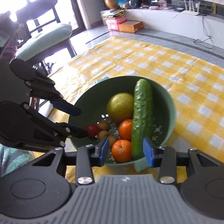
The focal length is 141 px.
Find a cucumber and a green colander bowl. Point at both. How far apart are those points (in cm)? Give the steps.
Cucumber: at (142, 115), depth ≈ 24.3 cm
Green colander bowl: at (163, 102), depth ≈ 26.7 cm
Offset in the image plane ≈ 5.0 cm
Depth offset = 26.7 - 24.3 = 2.4 cm
Distance = sqrt(offset in the image plane^2 + depth offset^2) = sqrt(5.0^2 + 2.4^2) = 5.5 cm
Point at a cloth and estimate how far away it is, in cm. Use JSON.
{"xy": [212, 92], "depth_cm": 33.3}
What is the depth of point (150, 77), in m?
0.413
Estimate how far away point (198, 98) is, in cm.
33.0
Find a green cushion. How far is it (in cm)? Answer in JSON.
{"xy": [44, 38], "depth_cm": 72.5}
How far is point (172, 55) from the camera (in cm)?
48.0
